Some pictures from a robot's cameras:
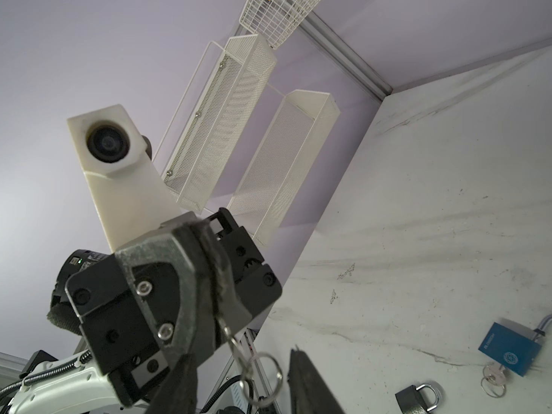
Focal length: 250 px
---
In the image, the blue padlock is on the right.
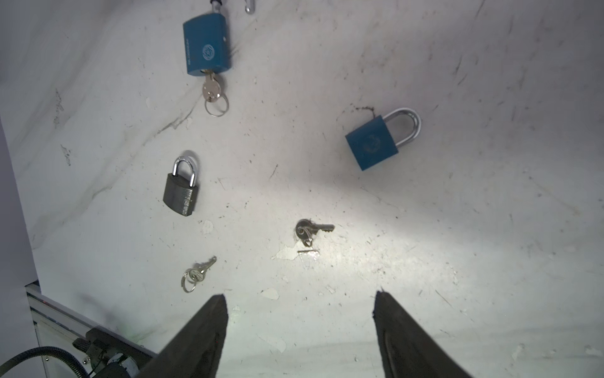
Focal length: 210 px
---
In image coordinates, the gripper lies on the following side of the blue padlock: right.
